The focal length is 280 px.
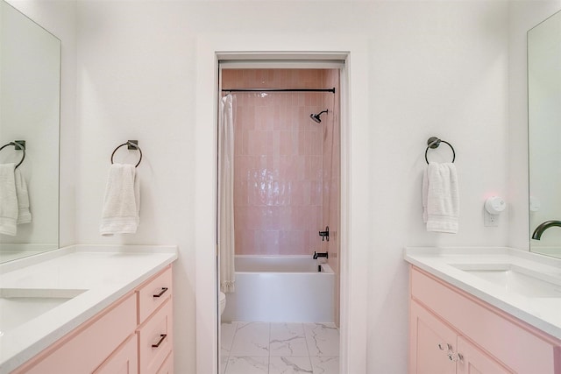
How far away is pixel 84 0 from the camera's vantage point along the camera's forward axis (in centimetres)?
156

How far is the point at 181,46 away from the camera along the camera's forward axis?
1569 millimetres

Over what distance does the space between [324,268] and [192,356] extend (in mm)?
1510

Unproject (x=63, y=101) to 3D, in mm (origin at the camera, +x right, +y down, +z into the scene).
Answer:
(-1162, -460, 1496)

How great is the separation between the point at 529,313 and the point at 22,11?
2.29m

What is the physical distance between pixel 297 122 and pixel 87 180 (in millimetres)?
2223

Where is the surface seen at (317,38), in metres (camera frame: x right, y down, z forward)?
(0.21, -0.82, 1.55)

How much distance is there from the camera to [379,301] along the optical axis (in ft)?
5.18

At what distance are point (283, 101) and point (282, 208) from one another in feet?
4.07

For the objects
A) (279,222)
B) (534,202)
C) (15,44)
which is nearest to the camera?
(15,44)

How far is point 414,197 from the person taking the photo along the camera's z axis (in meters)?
1.58

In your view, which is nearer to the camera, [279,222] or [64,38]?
[64,38]

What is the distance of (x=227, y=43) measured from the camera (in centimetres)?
154

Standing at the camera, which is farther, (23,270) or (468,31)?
(468,31)

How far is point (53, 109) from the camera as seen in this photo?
1.43 m

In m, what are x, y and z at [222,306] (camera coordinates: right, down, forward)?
(-0.41, 0.85, 1.99)

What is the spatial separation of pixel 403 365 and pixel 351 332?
368mm

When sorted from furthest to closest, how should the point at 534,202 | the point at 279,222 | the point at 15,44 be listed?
the point at 279,222 > the point at 534,202 > the point at 15,44

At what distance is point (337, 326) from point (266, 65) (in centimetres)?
218

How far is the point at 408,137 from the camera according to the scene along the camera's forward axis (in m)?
1.58

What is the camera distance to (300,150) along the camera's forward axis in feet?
10.6

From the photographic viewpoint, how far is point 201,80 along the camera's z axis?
154cm

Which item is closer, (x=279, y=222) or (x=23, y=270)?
(x=23, y=270)
